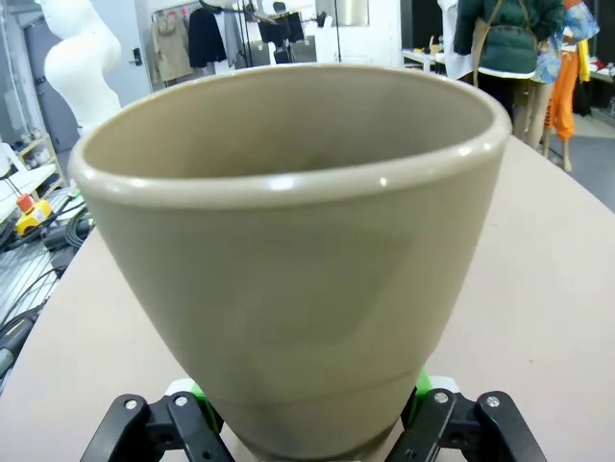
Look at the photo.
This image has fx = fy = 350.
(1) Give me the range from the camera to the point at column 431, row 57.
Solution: 93.8 inches
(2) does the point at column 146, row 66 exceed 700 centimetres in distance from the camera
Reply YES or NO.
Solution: NO
